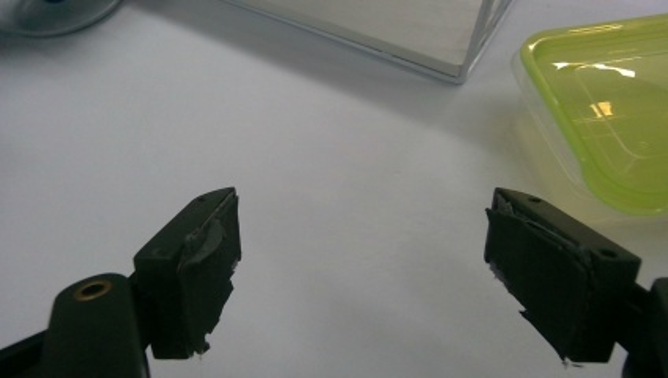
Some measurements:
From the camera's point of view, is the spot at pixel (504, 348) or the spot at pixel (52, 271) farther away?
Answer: The spot at pixel (52, 271)
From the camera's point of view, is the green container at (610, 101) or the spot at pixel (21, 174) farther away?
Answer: The spot at pixel (21, 174)
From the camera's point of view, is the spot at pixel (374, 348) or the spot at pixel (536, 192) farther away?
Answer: The spot at pixel (536, 192)
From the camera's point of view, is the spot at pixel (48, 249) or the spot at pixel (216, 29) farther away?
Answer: The spot at pixel (216, 29)
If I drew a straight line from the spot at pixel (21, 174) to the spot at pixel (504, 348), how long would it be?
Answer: 31.2 centimetres
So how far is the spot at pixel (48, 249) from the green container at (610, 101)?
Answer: 32.0 centimetres
